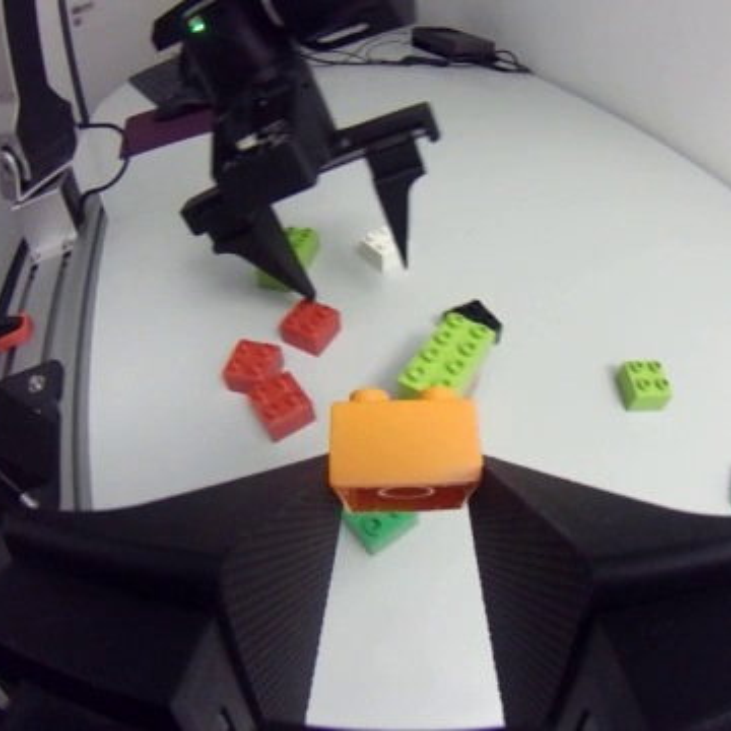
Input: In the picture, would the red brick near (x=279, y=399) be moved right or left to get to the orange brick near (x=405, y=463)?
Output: right
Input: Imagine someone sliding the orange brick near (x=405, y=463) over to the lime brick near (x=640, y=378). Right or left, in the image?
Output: right
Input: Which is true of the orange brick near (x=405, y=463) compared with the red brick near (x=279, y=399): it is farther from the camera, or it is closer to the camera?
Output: closer
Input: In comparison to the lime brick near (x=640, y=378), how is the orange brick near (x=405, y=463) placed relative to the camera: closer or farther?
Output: closer
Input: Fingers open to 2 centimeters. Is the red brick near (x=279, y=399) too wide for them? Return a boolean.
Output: true
